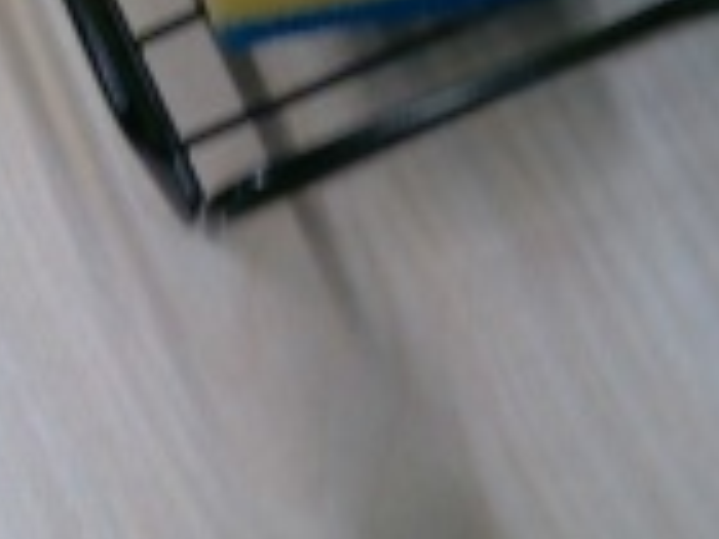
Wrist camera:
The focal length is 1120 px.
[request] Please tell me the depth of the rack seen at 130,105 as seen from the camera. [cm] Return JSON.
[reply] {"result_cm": 15.0}
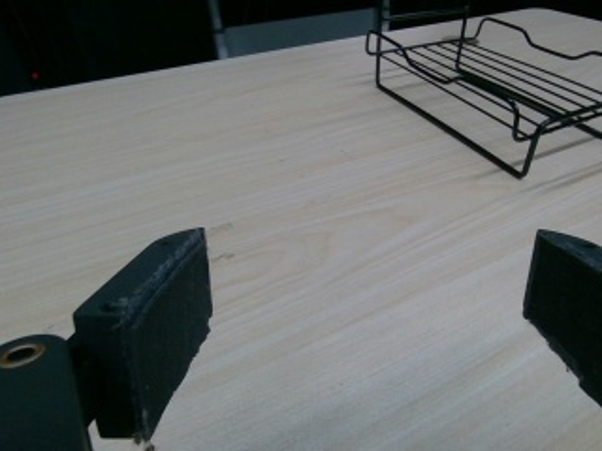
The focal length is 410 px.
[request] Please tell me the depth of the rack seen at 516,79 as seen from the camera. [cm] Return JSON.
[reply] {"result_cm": 41.1}
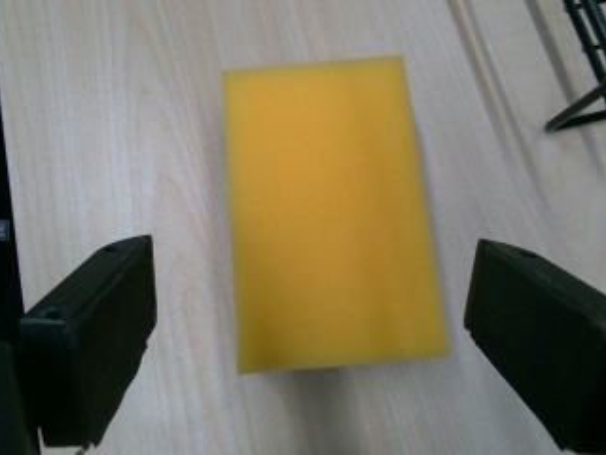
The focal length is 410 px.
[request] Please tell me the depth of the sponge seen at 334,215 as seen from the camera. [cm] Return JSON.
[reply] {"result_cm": 14.4}
